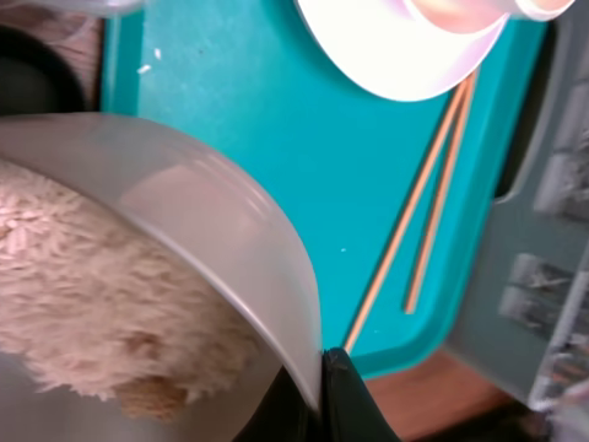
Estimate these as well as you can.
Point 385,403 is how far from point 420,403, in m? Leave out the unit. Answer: 0.058
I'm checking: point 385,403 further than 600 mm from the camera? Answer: No
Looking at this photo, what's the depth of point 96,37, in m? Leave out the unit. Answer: 0.180
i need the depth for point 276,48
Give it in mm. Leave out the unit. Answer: 221
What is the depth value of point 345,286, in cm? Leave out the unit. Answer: 30.7
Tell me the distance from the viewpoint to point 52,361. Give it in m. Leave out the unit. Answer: 0.121
